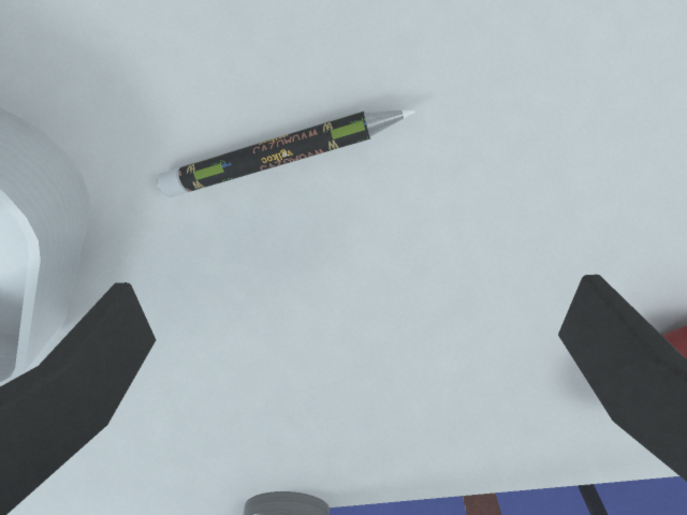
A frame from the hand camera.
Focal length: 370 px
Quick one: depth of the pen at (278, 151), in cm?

14.7 centimeters

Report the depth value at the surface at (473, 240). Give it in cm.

18.5 centimeters

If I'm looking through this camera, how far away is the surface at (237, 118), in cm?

14.9 centimeters

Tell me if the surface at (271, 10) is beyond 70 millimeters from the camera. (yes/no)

yes

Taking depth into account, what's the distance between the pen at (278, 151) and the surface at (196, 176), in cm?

3.6 centimeters

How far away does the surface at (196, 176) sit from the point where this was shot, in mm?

153 millimeters

